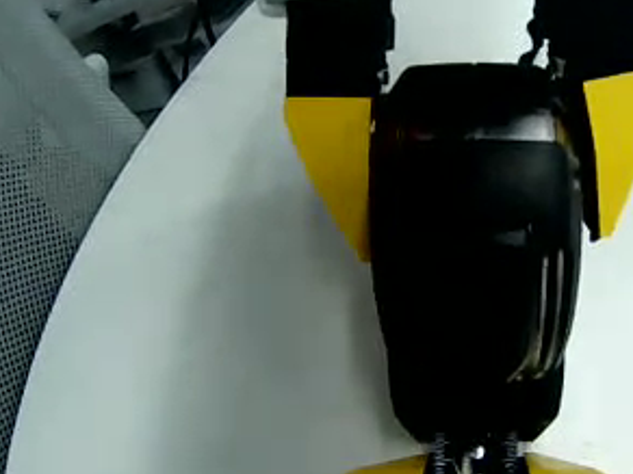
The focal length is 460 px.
For point (105, 451) and point (608, 429), how much farther from the camera is the first? Report lengths in millimetres. Answer in JSON.

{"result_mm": 47}

between point (226, 349) and point (508, 468) which is further from camera
Answer in JSON.

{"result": "point (226, 349)"}

Please report the distance between the lens and point (625, 239). Report lengths in millimetres. Answer in JSON.

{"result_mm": 145}

Can you tell me which is farther away, point (157, 330) or point (228, 74)? Answer in JSON.

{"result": "point (228, 74)"}

